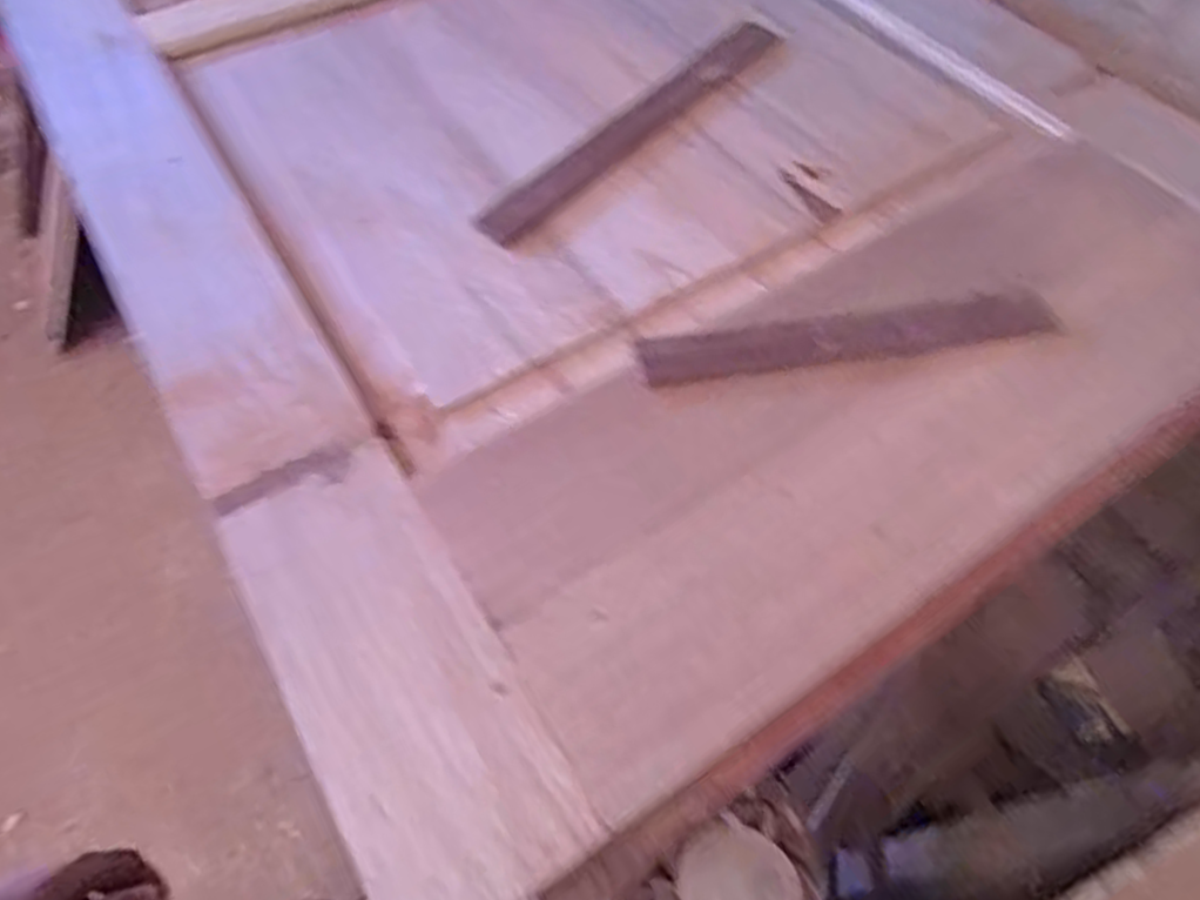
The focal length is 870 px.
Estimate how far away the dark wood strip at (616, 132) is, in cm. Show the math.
Endpoints: (487, 237), (766, 25)
True size ≈ 29.3 cm
Size in the image = √((766 - 487)² + (237 - 25)²) = 350 px
Distance = focal length · true size / size in the image = 870 · 29.3 / 350 = 72.8 cm
